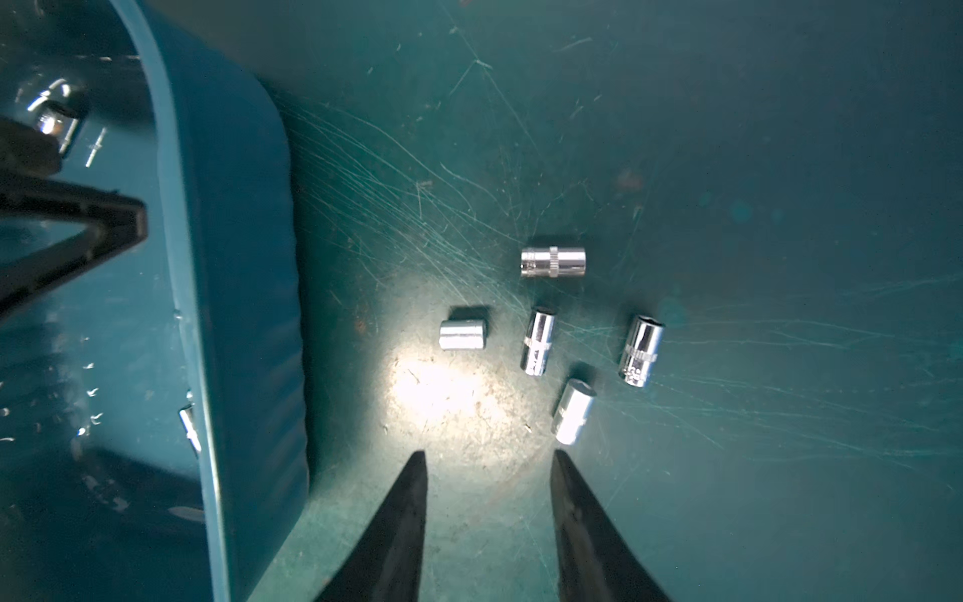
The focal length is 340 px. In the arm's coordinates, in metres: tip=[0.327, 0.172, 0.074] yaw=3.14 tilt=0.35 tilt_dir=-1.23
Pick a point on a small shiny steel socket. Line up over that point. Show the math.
Small shiny steel socket: pixel (640, 349)
Where the gripper would land: (498, 386)
Error right in the picture ≈ 0.059 m
Error up in the picture ≈ 0.022 m
Picture right, in the arm's axes = (cos(yaw), sin(yaw)) = (cos(3.14), sin(3.14)) = (-1.000, 0.002)
Picture up, in the arm's axes = (-sin(yaw), cos(yaw)) = (-0.002, -1.000)
Move = error right · picture right + error up · picture up = 0.059 · (-1.000, 0.002) + 0.022 · (-0.002, -1.000) = (-0.059, -0.022) m
New position = tip + move = (0.327, 0.172) + (-0.059, -0.022) = (0.268, 0.150) m
Length of the move = √((-0.059)² + (-0.022)²) = 0.063 m
Already lined up (within 0.02 m)? 0.063 ≥ 0.02, so no
